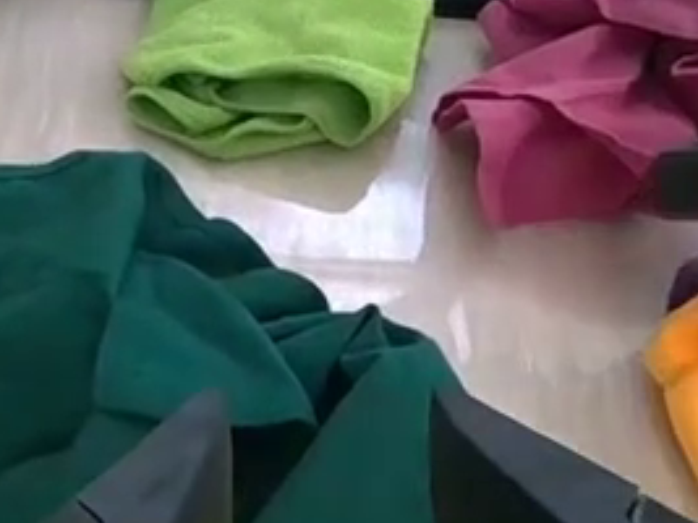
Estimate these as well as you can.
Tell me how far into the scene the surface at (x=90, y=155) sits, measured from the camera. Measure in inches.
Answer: 14.7 inches
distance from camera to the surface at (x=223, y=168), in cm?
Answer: 41.0 centimetres
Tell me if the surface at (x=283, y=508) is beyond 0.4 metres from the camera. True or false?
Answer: false
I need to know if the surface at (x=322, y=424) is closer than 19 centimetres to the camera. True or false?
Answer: false
